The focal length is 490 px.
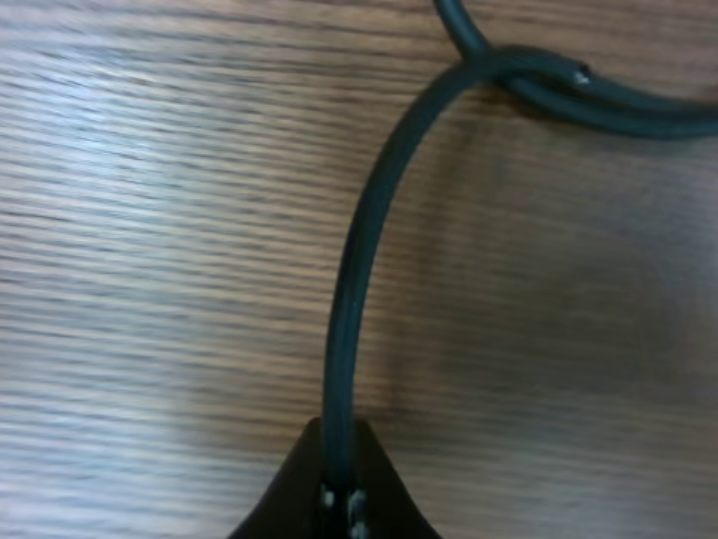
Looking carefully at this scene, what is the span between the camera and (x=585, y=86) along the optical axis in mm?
95

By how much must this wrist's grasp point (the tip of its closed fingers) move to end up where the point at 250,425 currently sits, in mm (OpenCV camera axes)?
(-19, -1, 7)

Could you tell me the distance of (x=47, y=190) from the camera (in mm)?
90

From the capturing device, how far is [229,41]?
0.089 metres

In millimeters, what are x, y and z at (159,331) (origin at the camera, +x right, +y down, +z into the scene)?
(-40, 13, 97)

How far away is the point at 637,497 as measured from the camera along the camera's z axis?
116mm

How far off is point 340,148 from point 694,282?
0.083m

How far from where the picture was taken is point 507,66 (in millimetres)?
92

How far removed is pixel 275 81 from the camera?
91mm

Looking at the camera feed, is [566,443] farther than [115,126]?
Yes

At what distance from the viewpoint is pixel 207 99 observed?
90 mm

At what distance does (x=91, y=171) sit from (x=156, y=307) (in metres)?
0.029

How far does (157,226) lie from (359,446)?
56mm

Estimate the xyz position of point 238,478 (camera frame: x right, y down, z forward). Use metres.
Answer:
(-0.026, 0.045, 0.104)

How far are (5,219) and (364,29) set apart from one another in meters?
0.077

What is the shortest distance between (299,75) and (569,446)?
0.326 feet

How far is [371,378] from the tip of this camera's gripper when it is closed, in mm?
15

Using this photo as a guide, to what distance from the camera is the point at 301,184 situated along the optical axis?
95 millimetres

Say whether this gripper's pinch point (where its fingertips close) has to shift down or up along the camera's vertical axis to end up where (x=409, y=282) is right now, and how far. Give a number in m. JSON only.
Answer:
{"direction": "up", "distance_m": 0.031}

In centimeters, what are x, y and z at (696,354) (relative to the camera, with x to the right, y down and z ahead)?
(7.6, 1.9, 11.1)

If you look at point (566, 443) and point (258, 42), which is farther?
point (566, 443)

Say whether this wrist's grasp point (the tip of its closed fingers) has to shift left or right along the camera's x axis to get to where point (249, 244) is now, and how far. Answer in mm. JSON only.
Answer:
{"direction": "left", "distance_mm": 18}

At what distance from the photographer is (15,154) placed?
3.46 inches

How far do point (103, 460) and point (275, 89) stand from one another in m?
0.084
